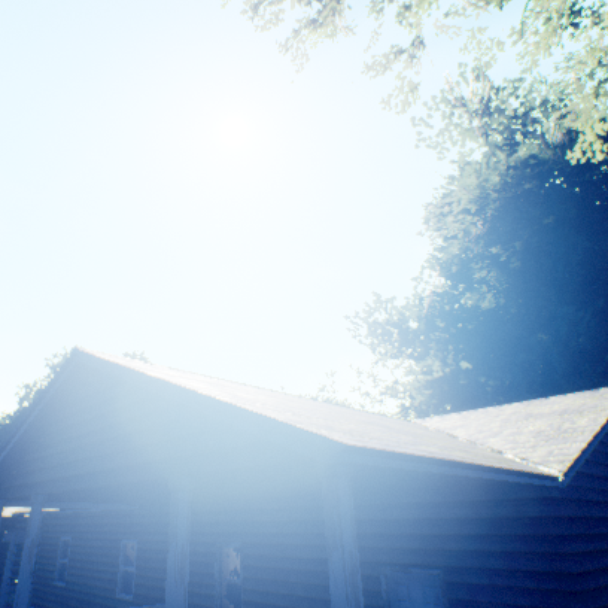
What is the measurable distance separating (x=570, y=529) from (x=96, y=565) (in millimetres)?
14829

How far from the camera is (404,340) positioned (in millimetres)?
28325

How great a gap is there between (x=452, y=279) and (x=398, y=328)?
14.5 ft

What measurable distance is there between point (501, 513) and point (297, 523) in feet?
14.6

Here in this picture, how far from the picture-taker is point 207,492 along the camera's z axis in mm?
9120

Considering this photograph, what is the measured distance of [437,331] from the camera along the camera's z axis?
92.7 feet

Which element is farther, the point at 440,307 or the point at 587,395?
the point at 440,307

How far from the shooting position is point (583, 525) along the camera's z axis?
8.45 m

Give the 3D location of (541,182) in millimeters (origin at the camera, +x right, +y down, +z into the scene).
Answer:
(12369, -6565, 27195)

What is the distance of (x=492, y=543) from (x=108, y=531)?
517 inches

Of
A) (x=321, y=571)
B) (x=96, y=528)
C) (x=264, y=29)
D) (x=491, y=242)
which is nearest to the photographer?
(x=321, y=571)

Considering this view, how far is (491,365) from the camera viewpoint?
2438cm

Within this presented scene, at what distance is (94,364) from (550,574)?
7.49m

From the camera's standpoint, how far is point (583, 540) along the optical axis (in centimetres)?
823

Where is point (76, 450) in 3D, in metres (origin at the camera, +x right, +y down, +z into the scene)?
(-4.13, 2.64, 8.24)

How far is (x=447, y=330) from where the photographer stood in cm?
2857

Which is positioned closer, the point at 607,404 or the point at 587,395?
the point at 607,404

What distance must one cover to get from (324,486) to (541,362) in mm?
21873

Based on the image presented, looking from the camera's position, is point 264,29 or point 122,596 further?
point 122,596

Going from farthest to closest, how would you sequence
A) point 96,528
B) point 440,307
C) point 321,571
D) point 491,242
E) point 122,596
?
point 440,307, point 491,242, point 96,528, point 122,596, point 321,571

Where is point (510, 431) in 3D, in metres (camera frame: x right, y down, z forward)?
(3.93, 2.47, 10.22)

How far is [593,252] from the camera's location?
29.0m

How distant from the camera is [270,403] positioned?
6379mm
